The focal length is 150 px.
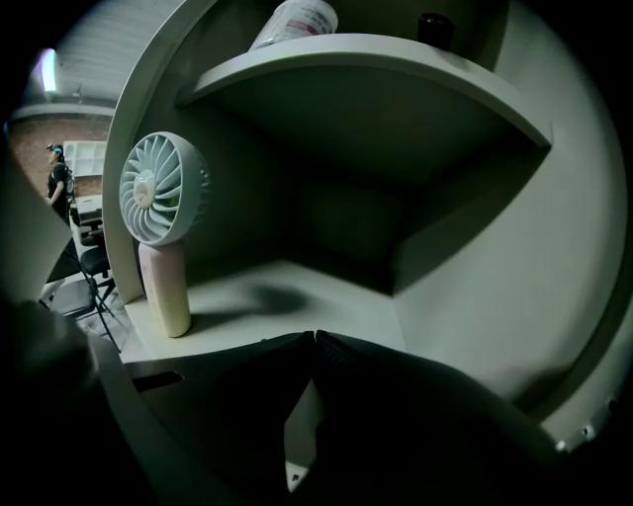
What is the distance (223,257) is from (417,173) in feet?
1.133

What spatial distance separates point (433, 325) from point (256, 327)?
16.4 cm

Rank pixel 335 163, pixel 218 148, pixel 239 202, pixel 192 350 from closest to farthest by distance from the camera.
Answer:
pixel 192 350 < pixel 218 148 < pixel 239 202 < pixel 335 163

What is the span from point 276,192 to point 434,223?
0.306 m

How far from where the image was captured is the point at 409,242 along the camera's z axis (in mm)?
250

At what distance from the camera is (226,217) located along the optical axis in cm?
21.1

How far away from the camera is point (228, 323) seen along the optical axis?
11.8 centimetres

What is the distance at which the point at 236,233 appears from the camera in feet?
0.800

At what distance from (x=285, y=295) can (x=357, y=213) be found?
299 mm

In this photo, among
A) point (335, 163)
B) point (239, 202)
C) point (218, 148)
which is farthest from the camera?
point (335, 163)

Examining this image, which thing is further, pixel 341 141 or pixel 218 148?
pixel 341 141

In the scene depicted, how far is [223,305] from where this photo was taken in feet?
0.440

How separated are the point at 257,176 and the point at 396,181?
272 millimetres

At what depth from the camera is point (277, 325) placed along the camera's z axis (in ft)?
0.439

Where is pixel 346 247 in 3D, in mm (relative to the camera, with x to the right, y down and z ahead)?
(83, -22, 415)

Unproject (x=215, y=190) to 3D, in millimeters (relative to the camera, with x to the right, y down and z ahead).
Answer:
(-139, -89, 172)

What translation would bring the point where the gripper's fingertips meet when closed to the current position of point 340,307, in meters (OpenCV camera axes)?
(0.037, 0.014, 0.078)

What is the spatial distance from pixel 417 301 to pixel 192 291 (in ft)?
0.858

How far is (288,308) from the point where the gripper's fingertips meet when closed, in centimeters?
5.9

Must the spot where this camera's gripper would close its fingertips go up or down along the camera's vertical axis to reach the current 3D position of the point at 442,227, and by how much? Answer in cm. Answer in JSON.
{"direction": "up", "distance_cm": 8.7}

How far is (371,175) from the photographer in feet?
0.943

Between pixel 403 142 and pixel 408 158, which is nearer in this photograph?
pixel 403 142

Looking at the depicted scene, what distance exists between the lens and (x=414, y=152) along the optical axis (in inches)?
5.44

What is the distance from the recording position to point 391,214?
0.361 meters

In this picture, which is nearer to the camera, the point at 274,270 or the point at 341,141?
the point at 341,141

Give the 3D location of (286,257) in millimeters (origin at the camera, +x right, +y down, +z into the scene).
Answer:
(-61, 4, 295)

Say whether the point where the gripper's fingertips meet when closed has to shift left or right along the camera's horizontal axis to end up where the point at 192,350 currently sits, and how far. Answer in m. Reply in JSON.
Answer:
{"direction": "left", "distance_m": 0.087}
